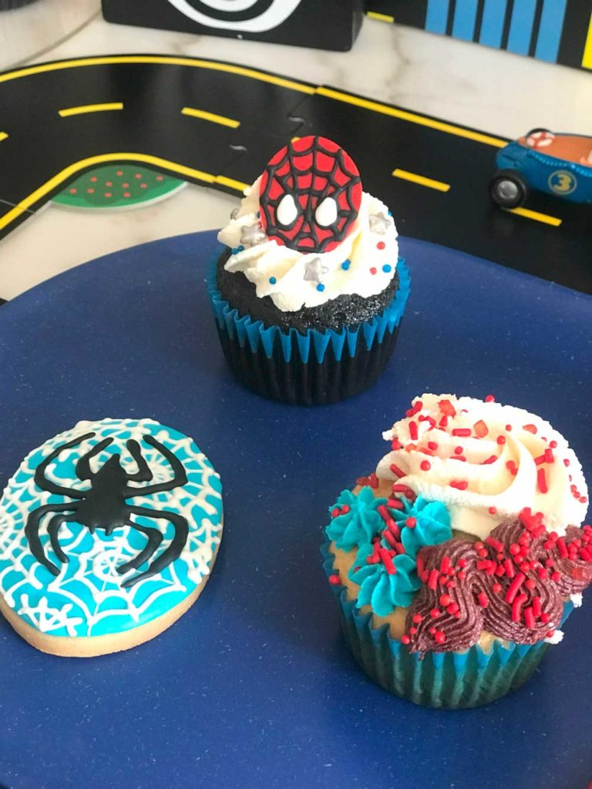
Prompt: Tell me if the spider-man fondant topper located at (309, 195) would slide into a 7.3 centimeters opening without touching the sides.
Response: Yes.

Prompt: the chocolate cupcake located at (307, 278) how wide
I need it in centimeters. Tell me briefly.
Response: Just about 6.7 centimeters.

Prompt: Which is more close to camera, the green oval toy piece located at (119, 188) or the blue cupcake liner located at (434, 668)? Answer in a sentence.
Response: The blue cupcake liner sits closer.

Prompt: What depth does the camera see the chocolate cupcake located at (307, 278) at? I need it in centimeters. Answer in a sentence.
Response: The depth is 52.4 centimeters.

